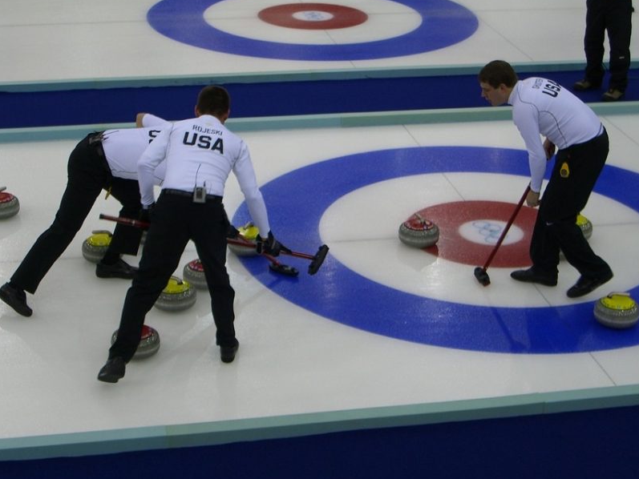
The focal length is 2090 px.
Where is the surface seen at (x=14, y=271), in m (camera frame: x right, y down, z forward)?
(-2.01, 0.21, 13.79)

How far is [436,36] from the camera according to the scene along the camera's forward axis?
2361 centimetres

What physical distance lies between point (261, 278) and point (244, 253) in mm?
497

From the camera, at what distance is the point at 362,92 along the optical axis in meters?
20.8

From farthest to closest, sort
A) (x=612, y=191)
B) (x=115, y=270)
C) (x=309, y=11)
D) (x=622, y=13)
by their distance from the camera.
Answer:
(x=309, y=11) > (x=622, y=13) > (x=612, y=191) > (x=115, y=270)

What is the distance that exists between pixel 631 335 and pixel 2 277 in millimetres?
4127

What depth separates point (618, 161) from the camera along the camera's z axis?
17.6 metres

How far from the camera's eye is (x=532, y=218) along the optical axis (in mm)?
15488

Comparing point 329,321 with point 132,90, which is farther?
point 132,90

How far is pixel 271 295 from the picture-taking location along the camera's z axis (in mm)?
13310

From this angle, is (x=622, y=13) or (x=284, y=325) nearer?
(x=284, y=325)

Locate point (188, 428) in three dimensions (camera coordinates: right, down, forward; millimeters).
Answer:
(-617, 892, 9868)

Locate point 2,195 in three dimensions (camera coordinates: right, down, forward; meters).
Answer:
(-2.30, -0.32, 15.20)

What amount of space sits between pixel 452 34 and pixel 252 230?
998 centimetres

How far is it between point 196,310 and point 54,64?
28.9ft

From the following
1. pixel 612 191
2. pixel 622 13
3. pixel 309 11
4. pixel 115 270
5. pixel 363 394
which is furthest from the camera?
pixel 309 11

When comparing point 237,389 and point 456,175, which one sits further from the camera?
point 456,175

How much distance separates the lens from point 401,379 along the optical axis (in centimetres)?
1153

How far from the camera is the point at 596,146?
12.4 meters

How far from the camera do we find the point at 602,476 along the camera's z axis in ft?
32.8

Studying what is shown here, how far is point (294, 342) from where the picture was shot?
40.2 feet

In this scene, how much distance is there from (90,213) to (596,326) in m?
4.47

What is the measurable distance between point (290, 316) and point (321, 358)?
36.4 inches
